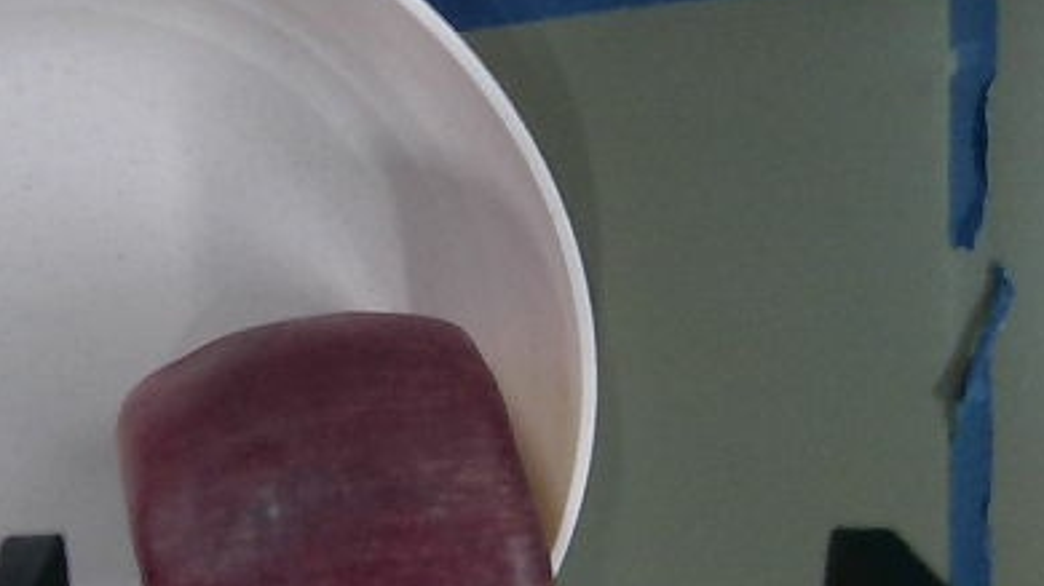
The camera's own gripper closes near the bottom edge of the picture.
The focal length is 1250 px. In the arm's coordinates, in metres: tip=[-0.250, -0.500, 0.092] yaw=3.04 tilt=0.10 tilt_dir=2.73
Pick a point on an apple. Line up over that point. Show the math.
Apple: at (338, 533)
Where the gripper would land: (420, 489)
Gap right in the picture ≈ -0.013 m
Gap up in the picture ≈ -0.005 m
Picture right, in the arm's axes = (cos(yaw), sin(yaw)) = (cos(3.04), sin(3.04)) = (-0.995, 0.101)
Picture up, in the arm's axes = (-sin(yaw), cos(yaw)) = (-0.101, -0.995)
Move = gap right × picture right + gap up × picture up = -0.013 × (-0.995, 0.101) + (-0.005) × (-0.101, -0.995) = (0.013, 0.004) m
Goal = tip + move = (-0.250, -0.500) + (0.013, 0.004) = (-0.237, -0.496) m
Distance to move = √(0.013² + 0.004²) = 0.014 m
Lined up before moving (within 0.02 m)? 0.014 < 0.02, so yes
